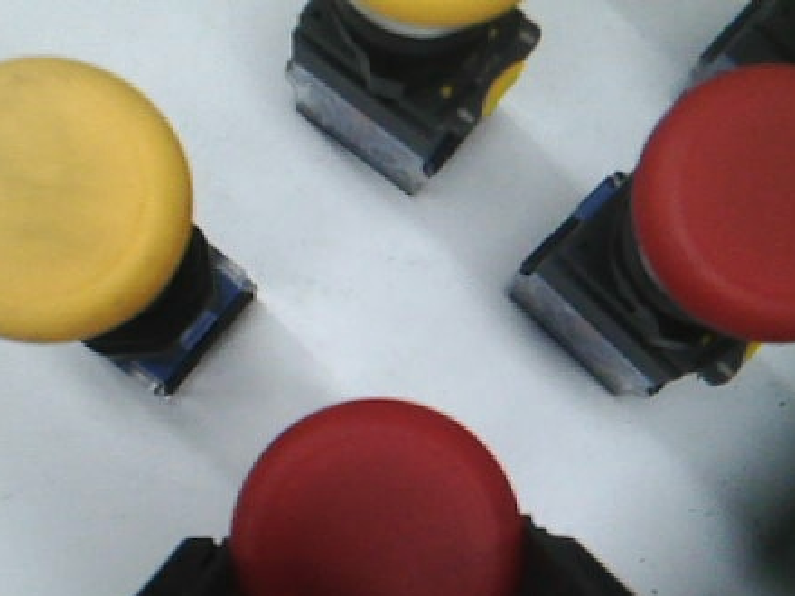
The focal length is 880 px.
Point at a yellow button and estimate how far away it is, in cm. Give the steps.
Pixel: (44, 195)
Opposite edges: (42, 56), (42, 342)
Size in pixels = 342 - 56 = 286 px
Real size: about 3.7 cm
Distance = focal length * real size / size in pixels = 880 * 3.7 / 286 = 11.4 cm
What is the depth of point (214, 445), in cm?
18.8
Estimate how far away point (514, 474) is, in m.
0.191
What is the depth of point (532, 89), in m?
0.199
